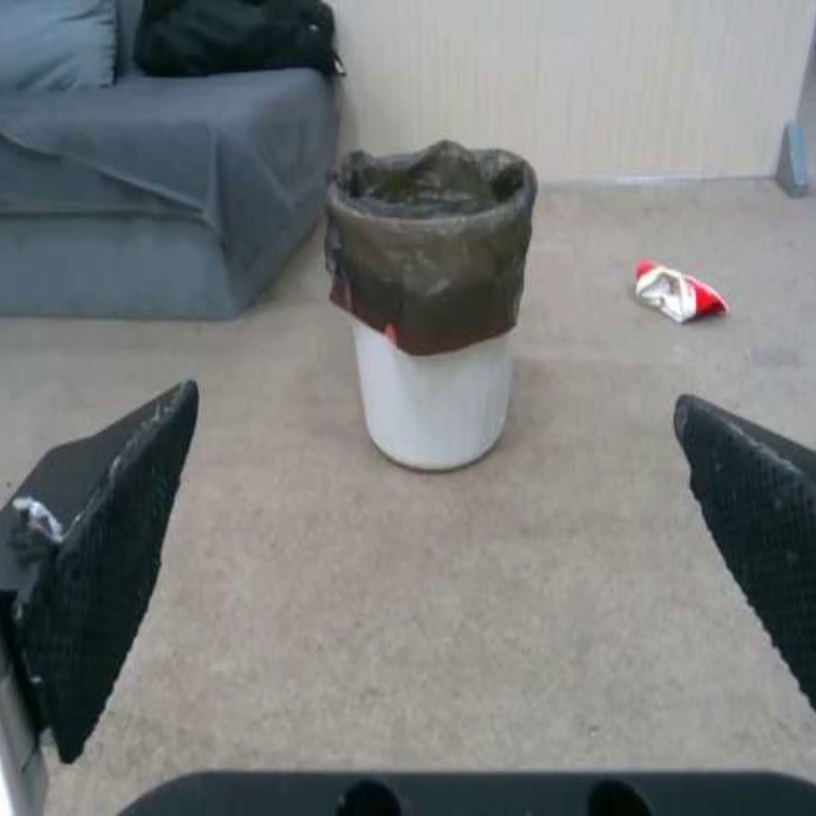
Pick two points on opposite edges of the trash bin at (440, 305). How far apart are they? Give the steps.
Actual size: about 22.4 cm
Opposite edges: (331, 293), (517, 315)
Apparent size = sqrt((517 - 331)^2 + (315 - 293)^2) = 187 px
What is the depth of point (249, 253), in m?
1.027
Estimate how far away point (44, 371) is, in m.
0.985
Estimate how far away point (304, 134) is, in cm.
123.9
